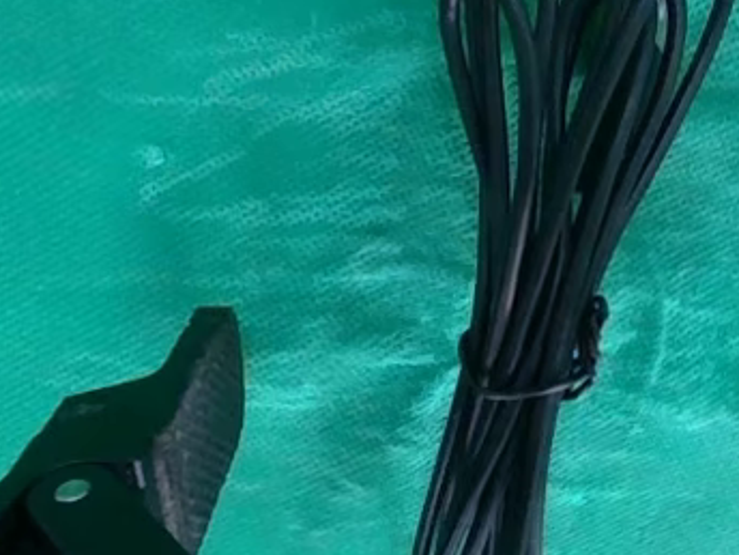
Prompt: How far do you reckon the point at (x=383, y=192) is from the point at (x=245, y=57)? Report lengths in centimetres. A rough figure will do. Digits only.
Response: 3

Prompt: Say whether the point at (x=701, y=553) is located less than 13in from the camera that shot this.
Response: yes

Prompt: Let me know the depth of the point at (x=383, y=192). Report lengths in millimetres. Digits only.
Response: 165

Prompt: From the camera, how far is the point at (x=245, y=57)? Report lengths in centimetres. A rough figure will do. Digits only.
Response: 16

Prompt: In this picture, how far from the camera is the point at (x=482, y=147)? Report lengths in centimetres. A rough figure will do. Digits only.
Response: 15

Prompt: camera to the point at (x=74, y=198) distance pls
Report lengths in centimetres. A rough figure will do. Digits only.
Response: 17

